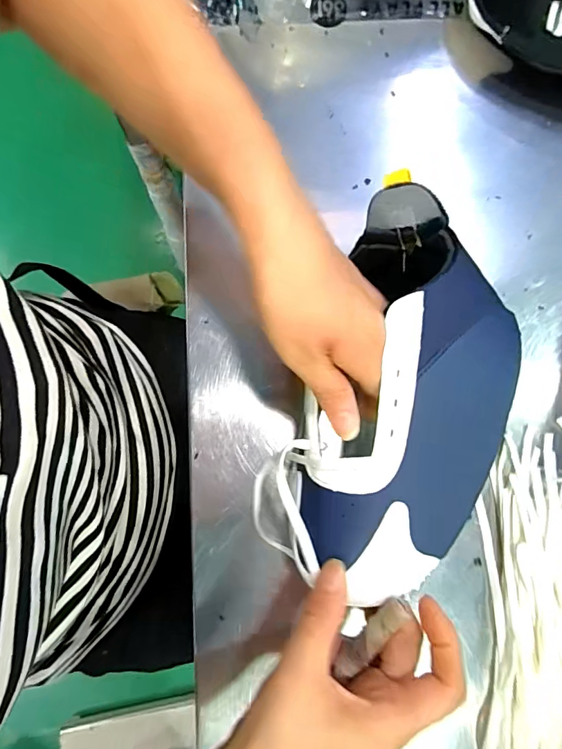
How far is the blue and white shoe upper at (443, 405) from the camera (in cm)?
25.9
